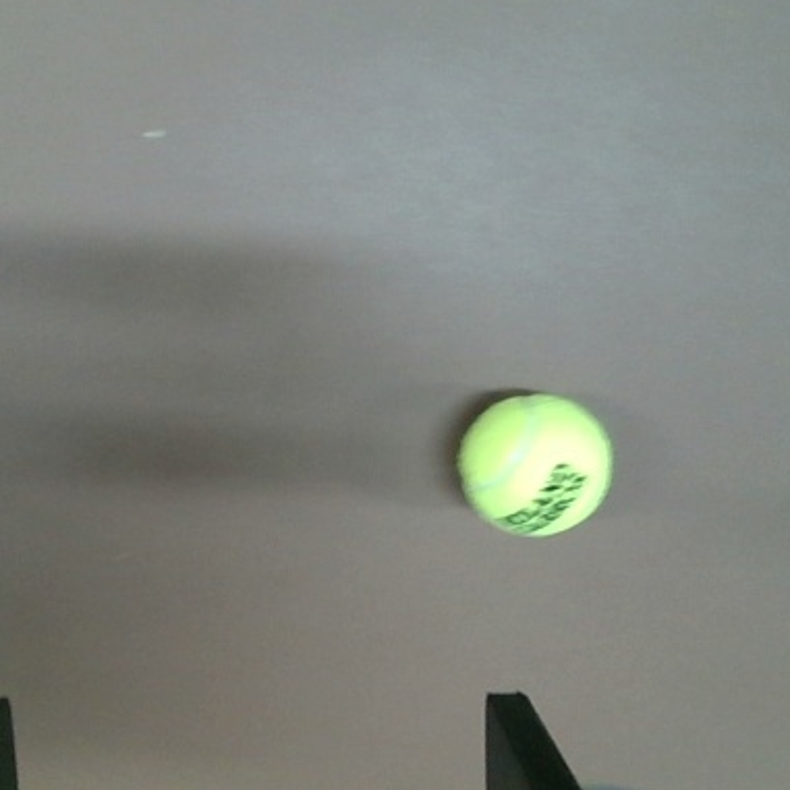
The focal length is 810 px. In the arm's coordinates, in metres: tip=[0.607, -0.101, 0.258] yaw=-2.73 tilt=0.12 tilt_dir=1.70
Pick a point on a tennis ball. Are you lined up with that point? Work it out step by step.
Tennis ball: pixel (535, 455)
Where the gripper would land: (293, 421)
Error right in the picture: about 0.110 m
Error up in the picture: about -0.003 m
Picture right, in the arm's axes = (cos(yaw), sin(yaw)) = (cos(-2.73), sin(-2.73)) = (-0.916, -0.400)
Picture up, in the arm's axes = (-sin(yaw), cos(yaw)) = (0.400, -0.916)
Move = error right * picture right + error up * picture up = 0.110 * (-0.916, -0.400) + (-0.003) * (0.400, -0.916) = (-0.102, -0.041) m
Target = tip + move = (0.607, -0.101) + (-0.102, -0.041) = (0.505, -0.142) m
Distance to move = sqrt((-0.102)^2 + (-0.041)^2) = 0.110 m
Lined up (within 0.02 m)? 0.110 >= 0.02, so no
